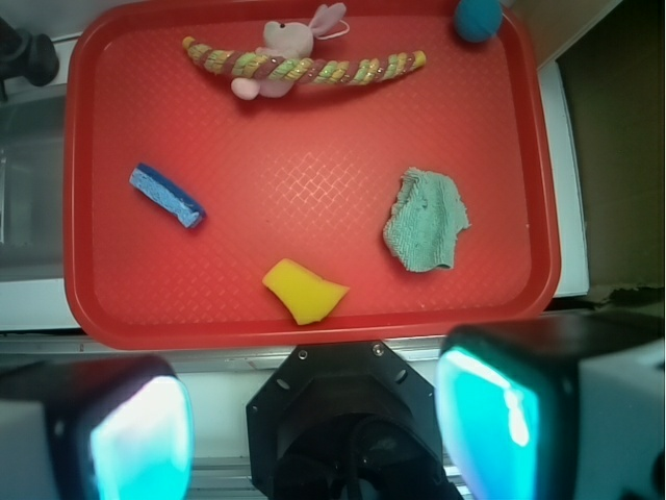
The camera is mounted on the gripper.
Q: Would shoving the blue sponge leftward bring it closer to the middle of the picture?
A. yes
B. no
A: B.
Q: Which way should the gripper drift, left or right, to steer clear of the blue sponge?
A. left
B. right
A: B.
